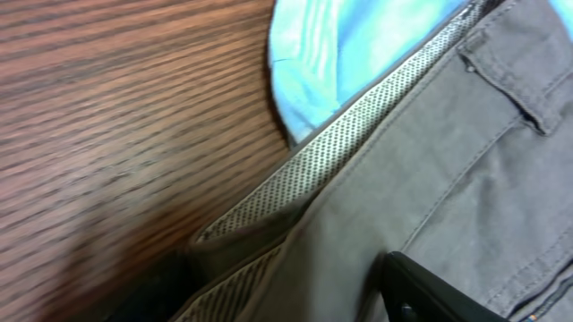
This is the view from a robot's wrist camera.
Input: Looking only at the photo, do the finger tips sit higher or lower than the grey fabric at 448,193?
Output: lower
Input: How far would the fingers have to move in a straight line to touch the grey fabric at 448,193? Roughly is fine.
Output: 3 inches
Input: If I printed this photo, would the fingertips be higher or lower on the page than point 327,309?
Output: higher
